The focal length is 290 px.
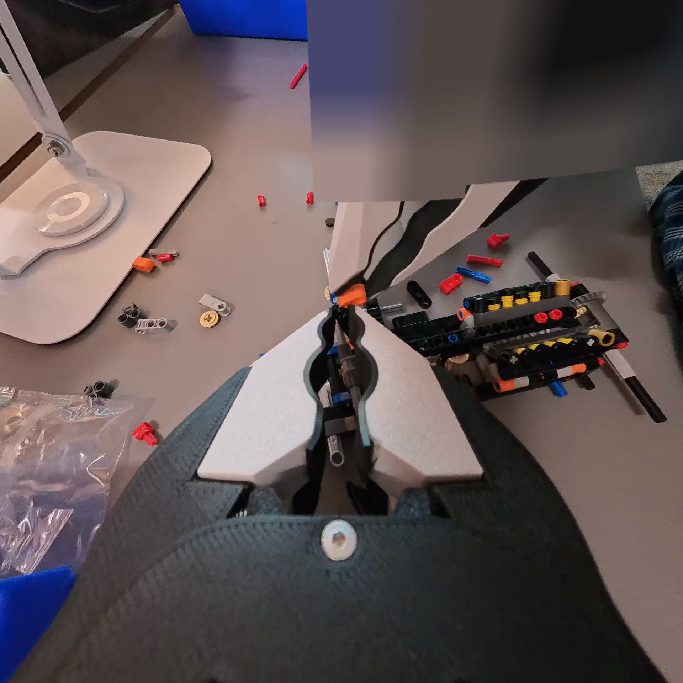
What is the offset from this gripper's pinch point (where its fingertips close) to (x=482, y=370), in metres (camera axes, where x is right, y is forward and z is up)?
(0.080, 0.011, -0.032)

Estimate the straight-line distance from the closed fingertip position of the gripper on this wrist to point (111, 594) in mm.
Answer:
125

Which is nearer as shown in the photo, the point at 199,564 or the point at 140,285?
the point at 199,564

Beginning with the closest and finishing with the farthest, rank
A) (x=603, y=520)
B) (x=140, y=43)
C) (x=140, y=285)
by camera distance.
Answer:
(x=603, y=520) → (x=140, y=285) → (x=140, y=43)

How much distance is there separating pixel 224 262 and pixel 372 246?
0.15 metres

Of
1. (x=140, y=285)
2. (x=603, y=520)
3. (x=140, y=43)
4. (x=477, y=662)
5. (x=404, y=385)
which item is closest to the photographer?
(x=477, y=662)

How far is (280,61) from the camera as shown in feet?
1.16

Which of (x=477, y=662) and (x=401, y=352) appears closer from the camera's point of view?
(x=477, y=662)

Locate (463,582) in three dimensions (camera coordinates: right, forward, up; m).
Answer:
(0.019, 0.044, -0.037)

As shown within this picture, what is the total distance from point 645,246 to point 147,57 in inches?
23.42

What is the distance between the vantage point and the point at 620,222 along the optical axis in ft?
0.71

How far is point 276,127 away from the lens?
297 millimetres

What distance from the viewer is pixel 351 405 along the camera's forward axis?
0.496 feet

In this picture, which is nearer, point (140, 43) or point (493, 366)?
point (493, 366)

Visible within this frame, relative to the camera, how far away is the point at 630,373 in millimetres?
151

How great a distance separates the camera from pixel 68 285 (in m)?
0.22

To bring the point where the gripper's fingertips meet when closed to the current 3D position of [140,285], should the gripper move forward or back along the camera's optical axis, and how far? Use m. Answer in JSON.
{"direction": "forward", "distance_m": 0.068}

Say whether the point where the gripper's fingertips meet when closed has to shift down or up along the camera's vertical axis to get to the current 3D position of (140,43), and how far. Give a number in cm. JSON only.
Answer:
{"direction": "up", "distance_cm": 39.9}

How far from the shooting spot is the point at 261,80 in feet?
1.11

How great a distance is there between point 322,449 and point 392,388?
85mm

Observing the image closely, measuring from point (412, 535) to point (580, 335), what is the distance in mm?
151

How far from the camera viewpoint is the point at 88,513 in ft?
0.51

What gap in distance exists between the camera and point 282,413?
0.257 feet

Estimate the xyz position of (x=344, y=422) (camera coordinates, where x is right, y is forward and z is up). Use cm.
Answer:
(0.2, 15.1, -4.3)

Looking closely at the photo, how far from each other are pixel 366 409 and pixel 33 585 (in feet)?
0.48

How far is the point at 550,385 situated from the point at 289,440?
0.17 meters

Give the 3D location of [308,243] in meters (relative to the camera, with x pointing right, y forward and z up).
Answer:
(-0.026, 0.228, 0.078)
